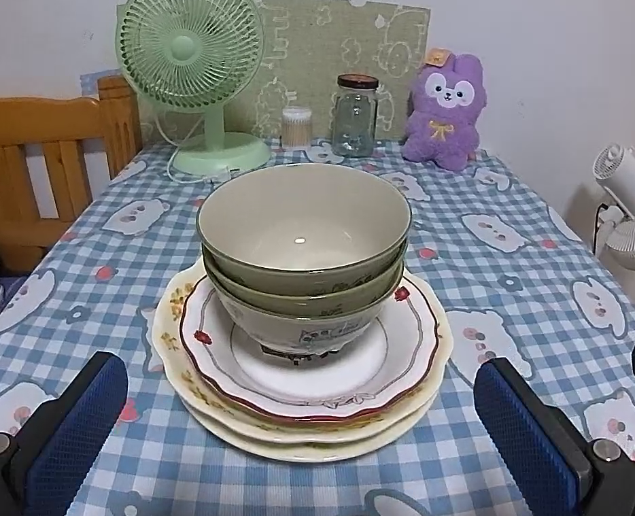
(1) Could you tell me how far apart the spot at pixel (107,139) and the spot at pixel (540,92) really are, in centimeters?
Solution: 90.4 cm
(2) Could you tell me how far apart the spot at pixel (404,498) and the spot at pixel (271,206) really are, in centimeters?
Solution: 21.8 cm
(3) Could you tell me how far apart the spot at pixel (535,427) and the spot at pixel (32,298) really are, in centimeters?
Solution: 44.1 cm
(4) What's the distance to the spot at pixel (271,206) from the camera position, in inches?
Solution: 11.4 in
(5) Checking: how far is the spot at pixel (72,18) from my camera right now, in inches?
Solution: 24.2 in
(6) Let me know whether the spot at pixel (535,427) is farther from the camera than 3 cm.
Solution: yes
